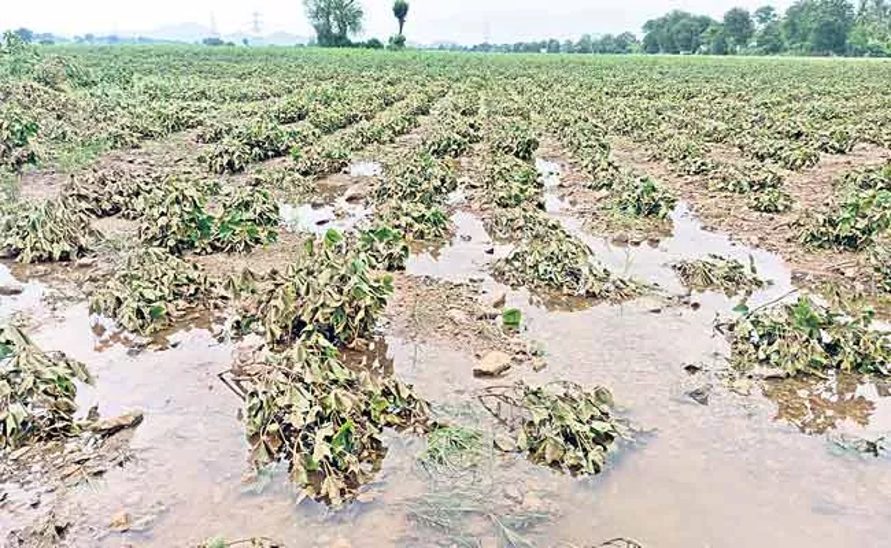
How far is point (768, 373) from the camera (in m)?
5.084
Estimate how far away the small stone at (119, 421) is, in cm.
432.8
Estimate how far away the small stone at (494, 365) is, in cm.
512.5
